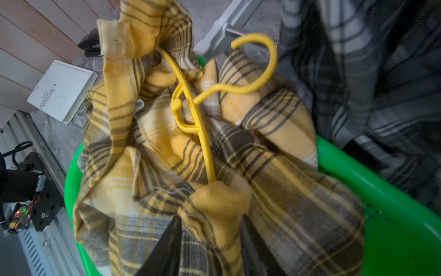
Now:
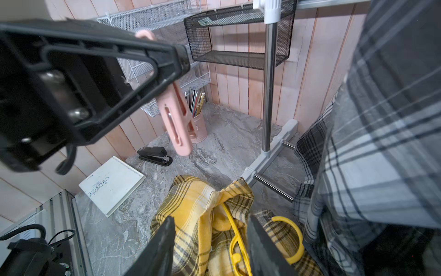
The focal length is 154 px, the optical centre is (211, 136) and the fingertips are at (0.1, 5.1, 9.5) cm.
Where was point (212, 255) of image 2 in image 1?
[144, 111]
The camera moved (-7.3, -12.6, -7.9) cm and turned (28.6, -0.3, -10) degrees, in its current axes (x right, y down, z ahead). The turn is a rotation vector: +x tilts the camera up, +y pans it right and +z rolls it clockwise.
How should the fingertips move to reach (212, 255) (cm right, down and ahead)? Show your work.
Same point in image 1: (144, 111)
Lens distortion: small, but non-square pixels can throw off triangulation
Depth by eye: about 24.1 cm
Right of the camera: about 0.1 cm
Down from the camera: about 17.4 cm
Offset = (right, down, depth) - fingertips = (0.1, 17.4, 24.1) - (0.1, 5.1, 9.5) = (0.0, 12.3, 14.6) cm
If I closed now, would that point be between the fingertips? no
